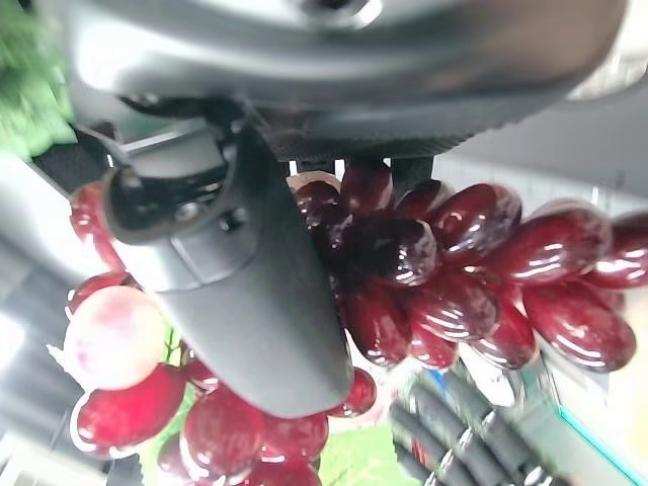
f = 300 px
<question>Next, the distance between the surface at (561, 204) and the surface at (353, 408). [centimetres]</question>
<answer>Approx. 11 centimetres</answer>
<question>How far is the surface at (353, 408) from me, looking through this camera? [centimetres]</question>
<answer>Approx. 12 centimetres</answer>
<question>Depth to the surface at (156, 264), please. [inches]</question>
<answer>Approx. 2 inches</answer>
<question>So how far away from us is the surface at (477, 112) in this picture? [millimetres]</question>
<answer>Approx. 61 millimetres</answer>
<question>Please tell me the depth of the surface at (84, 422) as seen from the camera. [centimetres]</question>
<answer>Approx. 10 centimetres</answer>
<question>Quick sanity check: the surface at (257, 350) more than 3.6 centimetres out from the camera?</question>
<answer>Yes</answer>
